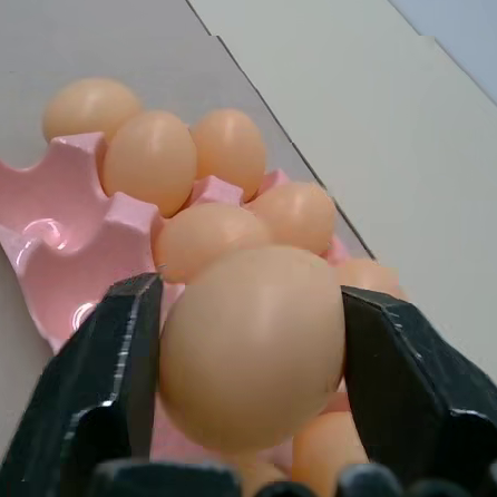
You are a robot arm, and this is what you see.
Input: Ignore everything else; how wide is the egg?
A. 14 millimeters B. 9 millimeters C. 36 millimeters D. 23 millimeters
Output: C
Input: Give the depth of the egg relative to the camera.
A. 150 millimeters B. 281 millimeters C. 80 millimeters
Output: C
